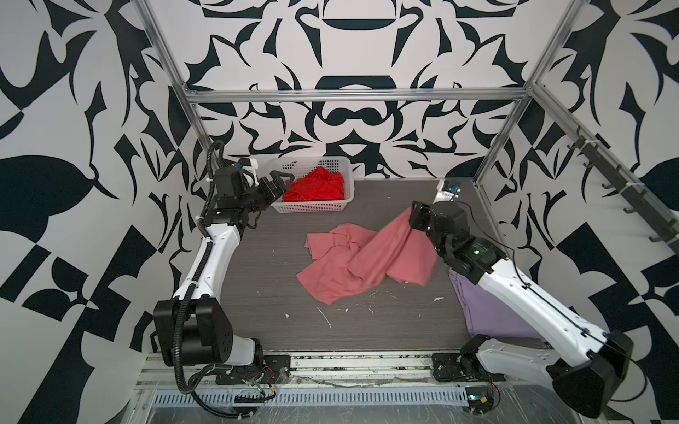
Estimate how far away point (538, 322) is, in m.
0.449
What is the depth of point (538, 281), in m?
0.911
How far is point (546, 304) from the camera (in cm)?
44.6
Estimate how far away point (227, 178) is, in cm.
60.3
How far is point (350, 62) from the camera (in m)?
0.890
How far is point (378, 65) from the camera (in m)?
0.893
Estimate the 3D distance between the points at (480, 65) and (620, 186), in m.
0.537
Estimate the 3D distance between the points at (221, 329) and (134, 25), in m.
0.864
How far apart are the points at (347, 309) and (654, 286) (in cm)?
73.1
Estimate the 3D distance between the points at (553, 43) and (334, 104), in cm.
70.7
